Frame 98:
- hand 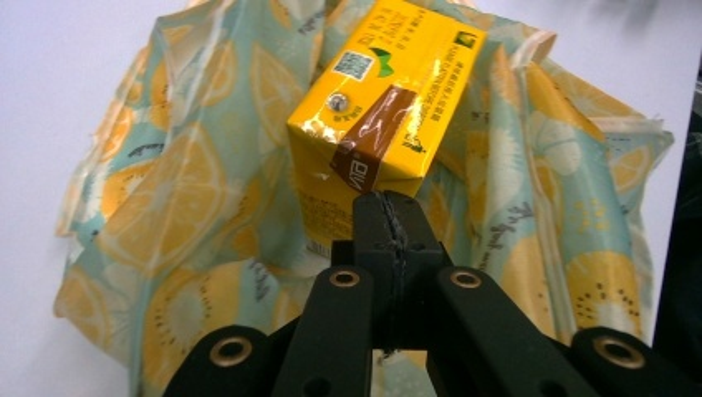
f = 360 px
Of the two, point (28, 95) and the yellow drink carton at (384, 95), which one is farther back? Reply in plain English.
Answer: Point (28, 95) lies farther out.
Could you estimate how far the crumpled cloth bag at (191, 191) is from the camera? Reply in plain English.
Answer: Looks like 0.119 m.
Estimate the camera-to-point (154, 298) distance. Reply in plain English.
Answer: 0.113 m, roughly.
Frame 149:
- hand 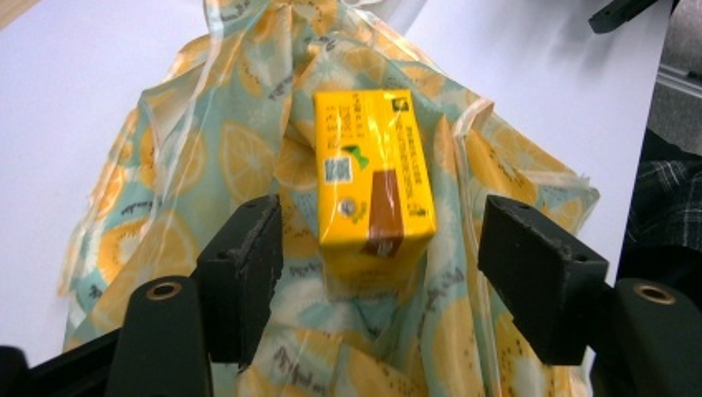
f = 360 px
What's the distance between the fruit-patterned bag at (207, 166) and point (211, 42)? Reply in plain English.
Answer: approx 0.088 m
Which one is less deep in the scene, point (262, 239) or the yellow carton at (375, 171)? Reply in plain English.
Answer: Point (262, 239) is closest.
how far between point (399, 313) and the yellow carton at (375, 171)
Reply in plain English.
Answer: Just about 0.085 m.
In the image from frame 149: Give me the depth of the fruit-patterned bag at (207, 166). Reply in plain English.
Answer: Depth: 0.158 m.
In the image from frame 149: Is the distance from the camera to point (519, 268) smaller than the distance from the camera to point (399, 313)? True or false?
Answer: true
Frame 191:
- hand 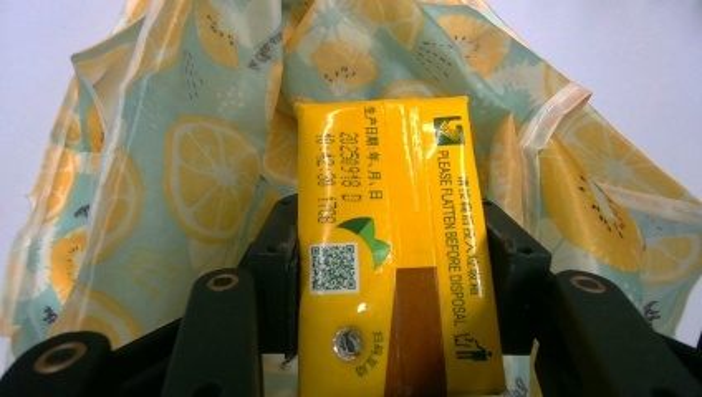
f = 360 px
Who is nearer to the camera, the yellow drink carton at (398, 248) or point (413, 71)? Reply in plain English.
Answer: Should be the yellow drink carton at (398, 248).
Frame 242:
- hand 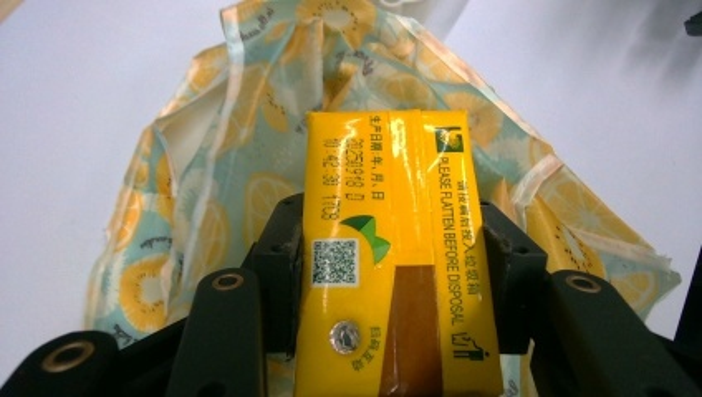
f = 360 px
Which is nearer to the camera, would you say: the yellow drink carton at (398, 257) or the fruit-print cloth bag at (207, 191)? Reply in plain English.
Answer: Closer: the yellow drink carton
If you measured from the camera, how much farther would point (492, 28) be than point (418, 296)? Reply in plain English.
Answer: Approximately 0.185 m.
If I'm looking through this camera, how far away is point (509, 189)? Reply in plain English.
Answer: That's 0.155 m.
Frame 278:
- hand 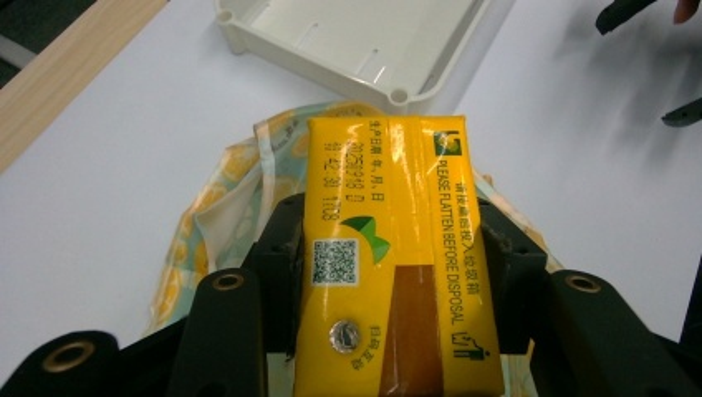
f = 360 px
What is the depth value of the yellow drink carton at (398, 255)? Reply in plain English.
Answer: Depth: 0.083 m.
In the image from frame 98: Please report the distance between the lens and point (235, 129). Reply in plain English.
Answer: I'd say 0.136 m.
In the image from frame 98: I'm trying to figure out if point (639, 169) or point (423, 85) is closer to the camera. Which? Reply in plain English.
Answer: Point (423, 85) is closer.
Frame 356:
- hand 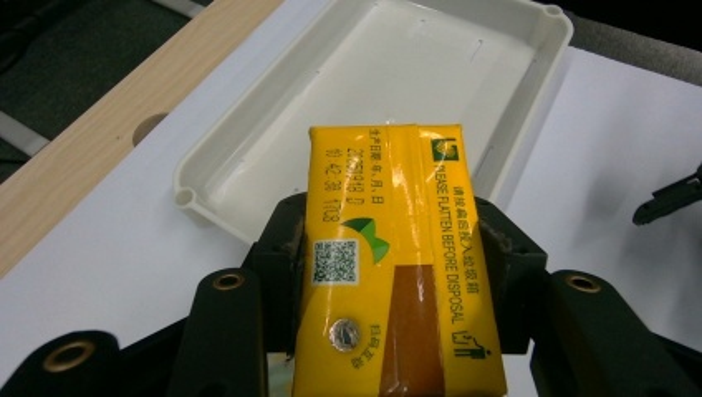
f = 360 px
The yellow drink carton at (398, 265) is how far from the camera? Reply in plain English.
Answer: Estimated at 0.082 m.
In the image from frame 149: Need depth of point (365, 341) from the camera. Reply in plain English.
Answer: 0.194 m from the camera.
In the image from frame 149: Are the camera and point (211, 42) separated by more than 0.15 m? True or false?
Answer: true
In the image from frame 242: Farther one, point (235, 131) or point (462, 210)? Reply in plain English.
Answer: The more distant is point (235, 131).
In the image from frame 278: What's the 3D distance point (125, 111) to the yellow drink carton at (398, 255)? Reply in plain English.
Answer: Around 0.320 m.
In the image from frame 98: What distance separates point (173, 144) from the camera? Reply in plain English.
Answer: The depth is 0.124 m.
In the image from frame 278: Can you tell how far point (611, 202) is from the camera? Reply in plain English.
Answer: Point (611, 202) sits about 0.270 m away.
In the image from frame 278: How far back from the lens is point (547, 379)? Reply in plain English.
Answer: It's 0.071 m away.
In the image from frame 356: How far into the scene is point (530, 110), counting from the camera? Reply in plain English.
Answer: Estimated at 0.271 m.
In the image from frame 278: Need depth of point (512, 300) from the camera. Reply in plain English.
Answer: Maybe 0.077 m.
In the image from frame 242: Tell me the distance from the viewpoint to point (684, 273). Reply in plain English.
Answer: 0.213 m from the camera.
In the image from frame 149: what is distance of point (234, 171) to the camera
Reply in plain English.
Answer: Somewhere near 0.172 m.
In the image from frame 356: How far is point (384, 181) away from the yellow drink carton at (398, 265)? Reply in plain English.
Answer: They're about 0.022 m apart.
